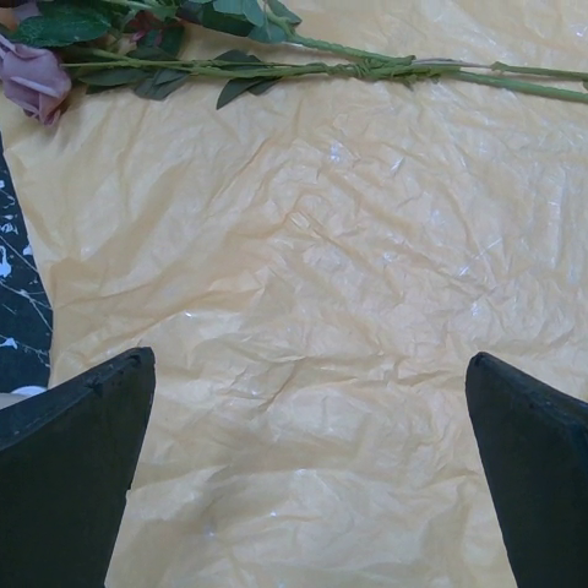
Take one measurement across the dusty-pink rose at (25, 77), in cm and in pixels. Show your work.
True span ≈ 3.5 cm
Edges: (16, 103), (38, 47)
Span in pixels = √((38 - 16)² + (103 - 47)²) = 60 px
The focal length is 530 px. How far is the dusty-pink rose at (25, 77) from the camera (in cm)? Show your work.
Depth = focal length · true span / span in pixels = 530 · 3.5 / 60 = 30.9 cm
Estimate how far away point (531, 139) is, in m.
0.357
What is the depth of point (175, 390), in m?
0.296
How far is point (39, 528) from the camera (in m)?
0.089
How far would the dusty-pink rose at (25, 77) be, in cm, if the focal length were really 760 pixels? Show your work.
Depth = focal length · true span / span in pixels = 760 · 3.5 / 60 = 44.3 cm
